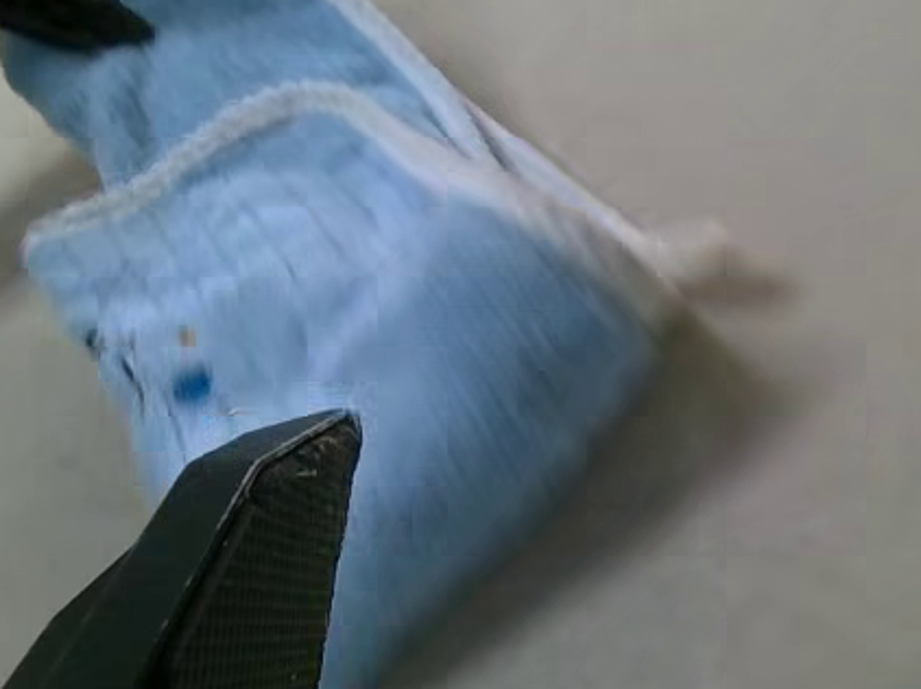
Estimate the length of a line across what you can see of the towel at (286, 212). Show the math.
Physical span: about 13.9 cm
Edge pixels: (128, 420), (414, 46)
Span in pixels = sqrt((414 - 128)^2 + (420 - 46)^2) = 471 px
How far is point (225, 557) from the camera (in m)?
0.066
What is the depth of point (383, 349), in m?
0.186
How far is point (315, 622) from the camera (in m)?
0.086
